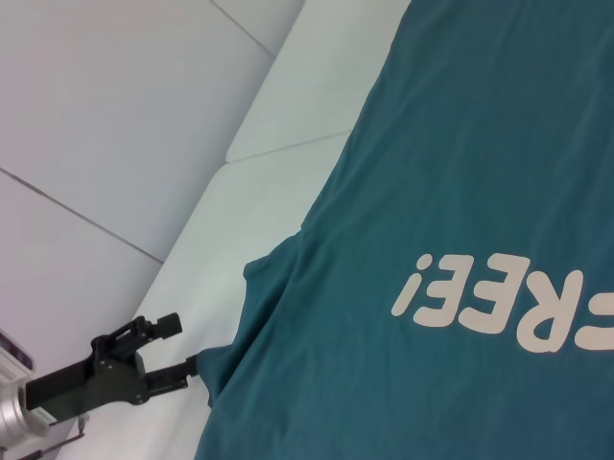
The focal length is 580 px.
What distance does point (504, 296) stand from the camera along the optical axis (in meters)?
0.350

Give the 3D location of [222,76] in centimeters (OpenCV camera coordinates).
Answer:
(-13.9, -24.1, 89.8)

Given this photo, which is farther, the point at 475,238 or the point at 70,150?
the point at 70,150

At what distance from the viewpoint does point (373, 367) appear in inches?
15.83

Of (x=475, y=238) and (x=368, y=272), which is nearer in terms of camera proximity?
(x=475, y=238)

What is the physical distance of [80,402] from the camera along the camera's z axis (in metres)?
0.528

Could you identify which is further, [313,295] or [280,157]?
[280,157]

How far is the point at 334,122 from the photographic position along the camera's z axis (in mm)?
655

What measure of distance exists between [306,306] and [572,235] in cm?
23.2

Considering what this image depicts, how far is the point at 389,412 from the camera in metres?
0.371

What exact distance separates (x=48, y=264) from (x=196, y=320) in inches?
10.35

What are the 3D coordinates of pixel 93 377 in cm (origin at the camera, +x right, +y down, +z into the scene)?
(-19.4, 12.8, 51.9)

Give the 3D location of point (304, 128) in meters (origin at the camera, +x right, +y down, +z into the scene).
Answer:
(-0.010, -0.127, 0.708)

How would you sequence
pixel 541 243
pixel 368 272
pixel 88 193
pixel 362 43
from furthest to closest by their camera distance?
pixel 88 193, pixel 362 43, pixel 368 272, pixel 541 243

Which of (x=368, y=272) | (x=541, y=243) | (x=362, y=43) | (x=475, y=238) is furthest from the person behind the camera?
(x=362, y=43)

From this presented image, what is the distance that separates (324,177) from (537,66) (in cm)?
23.8

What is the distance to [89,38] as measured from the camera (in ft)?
2.586

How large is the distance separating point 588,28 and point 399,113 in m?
0.174

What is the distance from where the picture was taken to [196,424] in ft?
1.774

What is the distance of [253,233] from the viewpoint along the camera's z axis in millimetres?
664

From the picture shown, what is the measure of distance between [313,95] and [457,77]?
26.8cm

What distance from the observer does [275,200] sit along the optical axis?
665 millimetres

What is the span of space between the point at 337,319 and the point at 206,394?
17.5 cm
